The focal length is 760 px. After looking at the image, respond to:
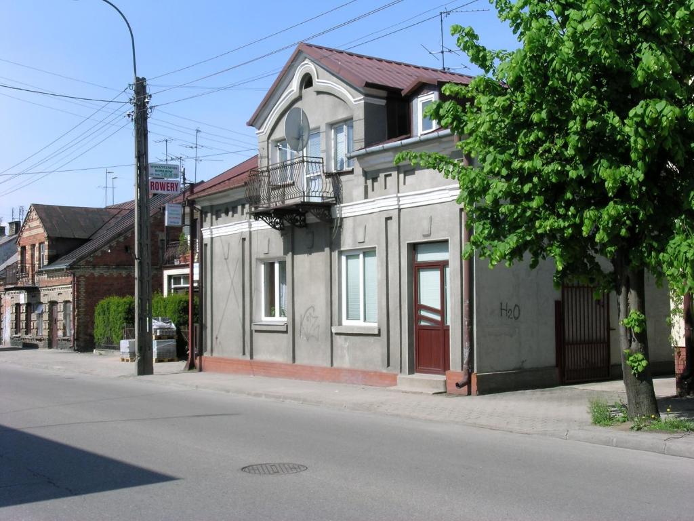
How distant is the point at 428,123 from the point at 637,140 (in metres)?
7.62

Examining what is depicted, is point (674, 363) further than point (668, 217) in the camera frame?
Yes

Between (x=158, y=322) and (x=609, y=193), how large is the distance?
20503mm

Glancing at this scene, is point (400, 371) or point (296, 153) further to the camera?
point (296, 153)

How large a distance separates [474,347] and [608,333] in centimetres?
439

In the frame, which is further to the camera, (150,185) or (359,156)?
(150,185)

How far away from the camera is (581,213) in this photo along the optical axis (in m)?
9.84

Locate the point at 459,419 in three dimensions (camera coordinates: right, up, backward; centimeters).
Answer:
(174, -246, -1185)

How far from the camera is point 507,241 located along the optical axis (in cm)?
1038

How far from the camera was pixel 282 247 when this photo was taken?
63.5 ft

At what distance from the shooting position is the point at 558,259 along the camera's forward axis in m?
10.2

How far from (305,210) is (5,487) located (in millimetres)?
11038

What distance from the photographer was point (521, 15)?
32.7ft

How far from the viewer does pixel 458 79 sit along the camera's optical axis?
62.9 ft

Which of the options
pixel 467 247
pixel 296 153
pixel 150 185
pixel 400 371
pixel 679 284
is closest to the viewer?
pixel 679 284

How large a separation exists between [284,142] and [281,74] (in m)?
1.72

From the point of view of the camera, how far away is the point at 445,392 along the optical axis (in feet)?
47.9

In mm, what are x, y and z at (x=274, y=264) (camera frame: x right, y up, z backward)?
(-1920, -116, -20156)

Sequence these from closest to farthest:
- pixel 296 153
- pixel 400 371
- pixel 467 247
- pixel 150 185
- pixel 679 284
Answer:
1. pixel 679 284
2. pixel 467 247
3. pixel 400 371
4. pixel 296 153
5. pixel 150 185

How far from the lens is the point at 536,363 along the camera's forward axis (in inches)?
612

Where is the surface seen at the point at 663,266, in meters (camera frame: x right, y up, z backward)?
(3.88, -0.07, -9.37)

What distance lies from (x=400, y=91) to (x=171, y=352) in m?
14.0

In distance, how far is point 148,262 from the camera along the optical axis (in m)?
21.2
